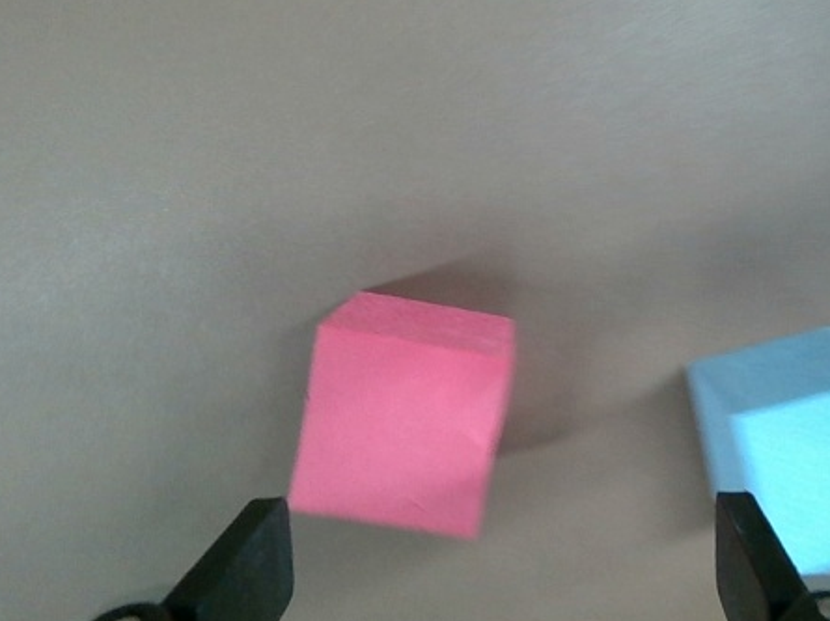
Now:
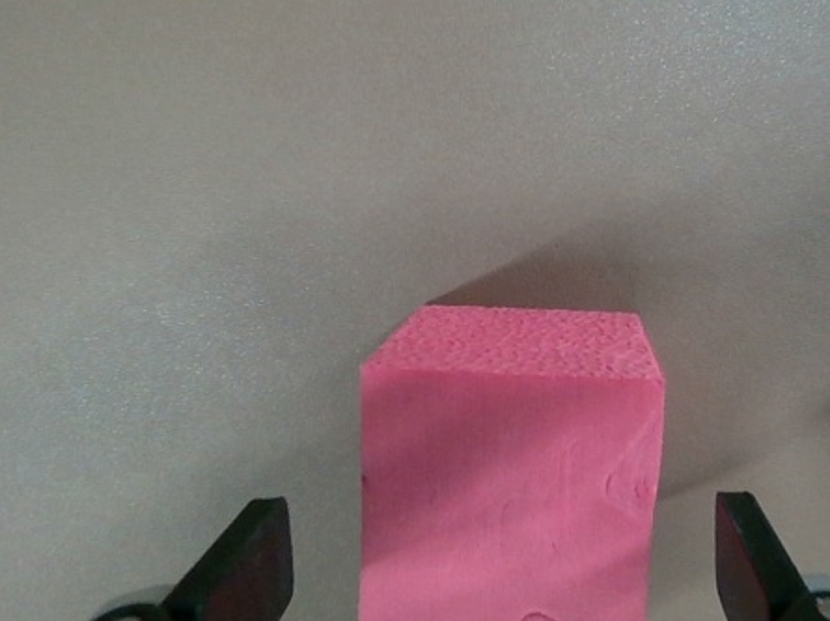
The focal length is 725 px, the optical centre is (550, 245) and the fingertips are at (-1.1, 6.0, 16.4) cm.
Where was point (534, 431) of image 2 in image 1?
[425, 383]
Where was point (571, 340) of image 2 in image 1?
[461, 329]
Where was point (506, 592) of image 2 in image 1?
[390, 484]
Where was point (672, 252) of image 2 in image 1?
[541, 279]
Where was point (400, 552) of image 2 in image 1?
[325, 452]
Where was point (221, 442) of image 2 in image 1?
[191, 371]
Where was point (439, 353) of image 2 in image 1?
[371, 325]
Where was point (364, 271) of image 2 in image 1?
[320, 261]
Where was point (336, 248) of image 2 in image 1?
[302, 242]
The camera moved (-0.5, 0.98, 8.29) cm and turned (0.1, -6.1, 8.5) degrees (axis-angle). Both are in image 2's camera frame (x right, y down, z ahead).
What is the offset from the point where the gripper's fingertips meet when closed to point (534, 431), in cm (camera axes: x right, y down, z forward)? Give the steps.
Match in image 1: (425, 383)
Lens distortion: small
With the camera's turn undone = (425, 383) rotated by (-0.1, 6.1, -8.5) degrees = (525, 394)
Disparity in y = 394 - 431 = -37 px
Pixels from centre = 394 - 245 = 149 px
Depth = (focal length * move down - pixels from centre * move ahead) / disparity = (725 * 0.98 - 149 * 8.29) / (-37) = (710.5 - 1235.21) / (-37) = -524.71 / (-37) = 14.2 cm
Right of the camera = (x - centre x) * depth / focal length = (534 - 550) * 14.2 / 725 = -0.3 cm
Down from the camera = (y - centre y) * depth / focal length = (431 - 245) * 14.2 / 725 = 3.6 cm
Offset = (right, down, depth) - fingertips = (-0.3, 3.6, 14.2) - (-1.1, 6.0, 16.4) = (0.8, -2.4, -2.2) cm
Would the fingertips close on that exact spot? no
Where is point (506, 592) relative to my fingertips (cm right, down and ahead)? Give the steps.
Match in image 1: (390, 484)
Lens distortion: small
With the camera's turn undone = (390, 484) rotated by (-0.1, 6.1, -8.5) degrees = (505, 497)
Disparity in y = 497 - 592 = -95 px
Pixels from centre = 497 - 245 = 252 px
Depth = (focal length * move down - pixels from centre * move ahead) / disparity = (725 * 0.98 - 252 * 8.29) / (-95) = (710.5 - 2089.08) / (-95) = -1378.58 / (-95) = 14.5 cm
Right of the camera = (x - centre x) * depth / focal length = (506 - 550) * 14.5 / 725 = -0.9 cm
Down from the camera = (y - centre y) * depth / focal length = (592 - 245) * 14.5 / 725 = 6.9 cm
Offset = (right, down, depth) - fingertips = (-0.9, 6.9, 14.5) - (-1.1, 6.0, 16.4) = (0.2, 0.9, -1.9) cm
Would the fingertips close on that exact spot? yes
